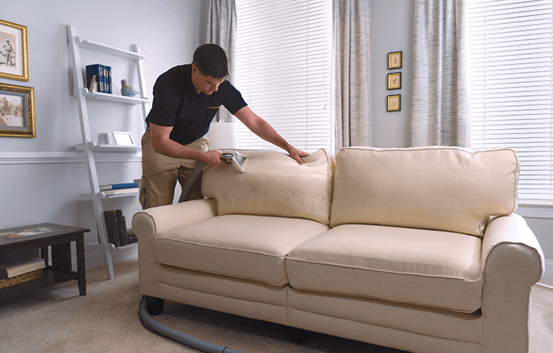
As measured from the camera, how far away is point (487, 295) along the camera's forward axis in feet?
4.12

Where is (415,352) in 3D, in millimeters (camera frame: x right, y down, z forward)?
(539, 685, 1393)

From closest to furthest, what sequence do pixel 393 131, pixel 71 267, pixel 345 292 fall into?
pixel 345 292, pixel 71 267, pixel 393 131

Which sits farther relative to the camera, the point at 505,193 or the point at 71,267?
the point at 71,267

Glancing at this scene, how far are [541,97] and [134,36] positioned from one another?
3.49 m

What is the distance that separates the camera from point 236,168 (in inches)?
90.2

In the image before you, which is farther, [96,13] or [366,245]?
[96,13]

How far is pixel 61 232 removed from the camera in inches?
91.1

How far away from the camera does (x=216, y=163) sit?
230 cm

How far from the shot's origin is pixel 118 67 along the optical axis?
10.6 ft

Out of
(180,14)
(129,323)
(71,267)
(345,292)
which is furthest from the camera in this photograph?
(180,14)

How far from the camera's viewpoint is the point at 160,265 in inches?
76.4

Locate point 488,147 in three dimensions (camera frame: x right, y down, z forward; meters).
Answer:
(1.73, -0.23, 2.92)

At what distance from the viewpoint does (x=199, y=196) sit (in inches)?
102

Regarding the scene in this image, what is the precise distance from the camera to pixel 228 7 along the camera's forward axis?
157 inches

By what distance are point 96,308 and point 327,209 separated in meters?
1.50

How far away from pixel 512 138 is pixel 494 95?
38cm

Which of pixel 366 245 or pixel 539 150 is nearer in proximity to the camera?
pixel 366 245

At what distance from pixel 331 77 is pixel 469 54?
3.92 feet

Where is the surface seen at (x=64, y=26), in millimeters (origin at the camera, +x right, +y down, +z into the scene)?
(-1658, -1176, 2809)

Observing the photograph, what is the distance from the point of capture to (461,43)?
2.84 meters

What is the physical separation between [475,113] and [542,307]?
155cm

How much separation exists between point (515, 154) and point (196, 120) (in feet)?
6.14
